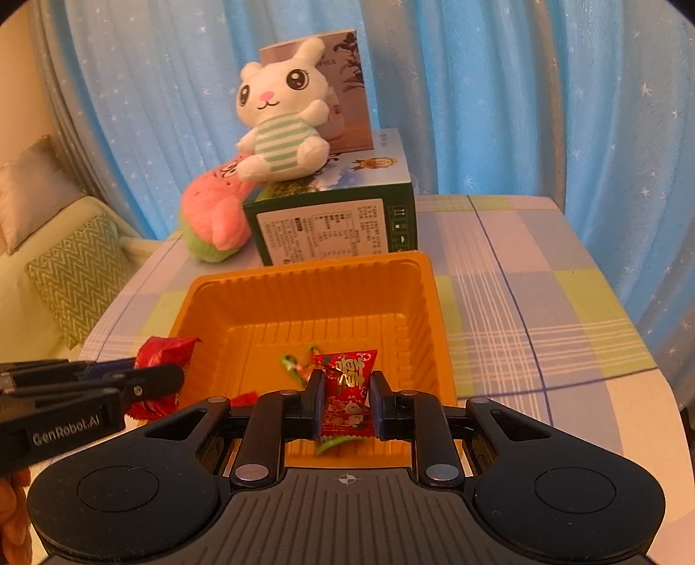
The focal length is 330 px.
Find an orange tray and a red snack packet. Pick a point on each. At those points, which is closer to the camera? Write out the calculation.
Orange tray: pixel (249, 318), depth ≈ 37.6 cm
Red snack packet: pixel (346, 414), depth ≈ 13.0 cm
Depths: 13.0 < 37.6
Answer: red snack packet
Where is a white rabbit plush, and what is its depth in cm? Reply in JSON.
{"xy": [281, 97], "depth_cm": 31.0}
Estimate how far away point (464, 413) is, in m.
0.087
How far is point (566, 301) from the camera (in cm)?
32.8
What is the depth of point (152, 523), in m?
0.038
